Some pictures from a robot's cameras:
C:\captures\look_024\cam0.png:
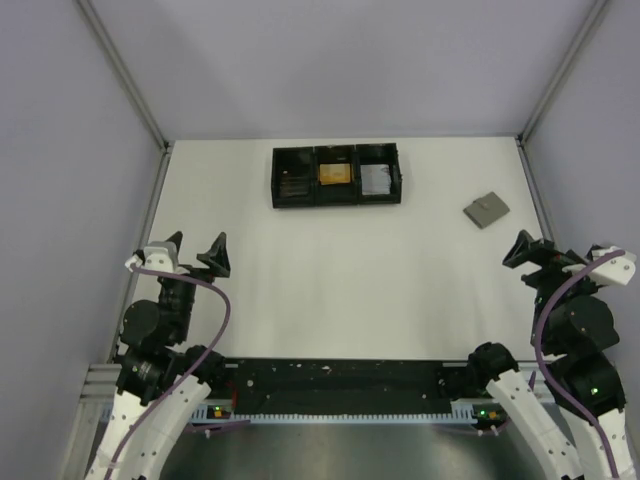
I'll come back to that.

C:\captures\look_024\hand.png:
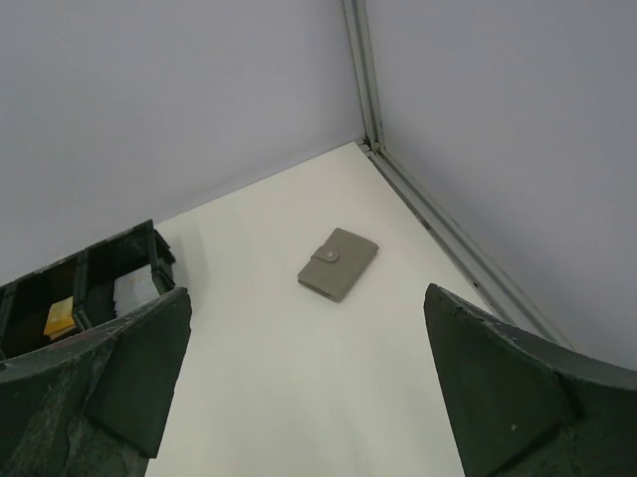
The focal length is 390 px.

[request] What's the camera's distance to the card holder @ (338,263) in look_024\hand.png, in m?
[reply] Around 0.566 m.
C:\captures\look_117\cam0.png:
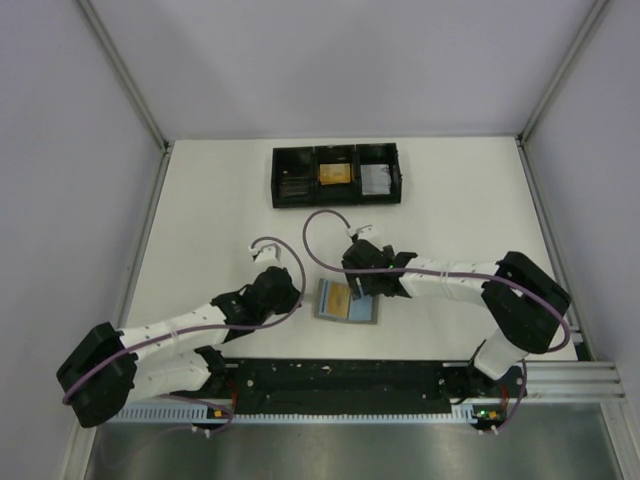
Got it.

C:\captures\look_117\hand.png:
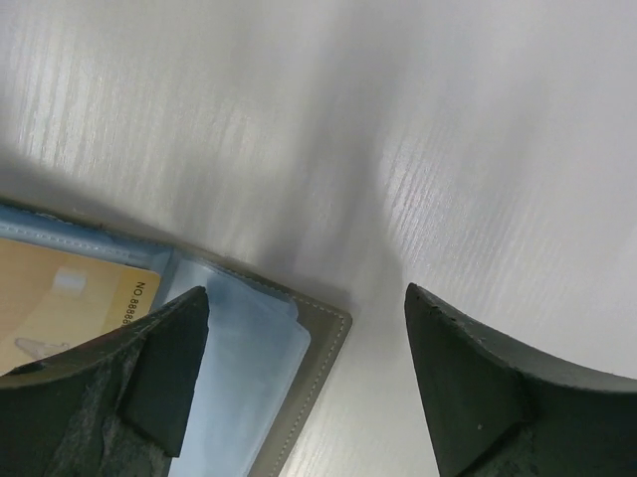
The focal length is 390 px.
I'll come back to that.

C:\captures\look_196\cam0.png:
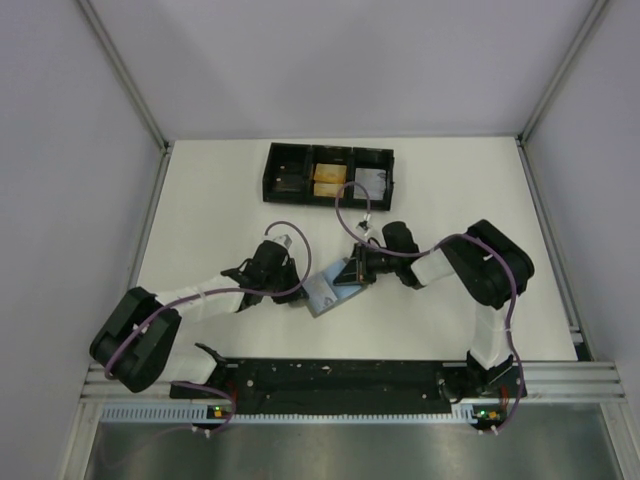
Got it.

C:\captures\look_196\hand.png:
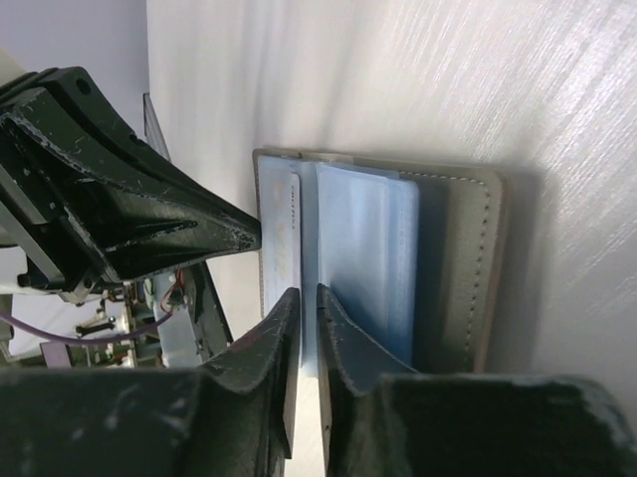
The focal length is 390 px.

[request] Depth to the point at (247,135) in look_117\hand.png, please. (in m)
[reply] Around 0.139 m.
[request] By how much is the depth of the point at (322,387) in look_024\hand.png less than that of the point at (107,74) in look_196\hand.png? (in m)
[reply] 0.137 m.
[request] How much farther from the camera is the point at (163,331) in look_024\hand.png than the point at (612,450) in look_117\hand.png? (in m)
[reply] 0.067 m.
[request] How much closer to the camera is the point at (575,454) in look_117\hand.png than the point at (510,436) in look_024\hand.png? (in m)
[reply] 0.028 m.
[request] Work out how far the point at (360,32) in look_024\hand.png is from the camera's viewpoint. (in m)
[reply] Around 0.659 m.
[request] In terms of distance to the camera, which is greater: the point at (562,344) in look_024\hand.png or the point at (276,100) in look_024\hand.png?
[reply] The point at (276,100) in look_024\hand.png.
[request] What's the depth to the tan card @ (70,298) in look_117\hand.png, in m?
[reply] Around 0.133 m.
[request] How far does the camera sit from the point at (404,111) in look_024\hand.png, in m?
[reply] Around 0.635 m.
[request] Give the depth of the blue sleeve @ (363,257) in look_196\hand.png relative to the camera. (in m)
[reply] Around 0.117 m.
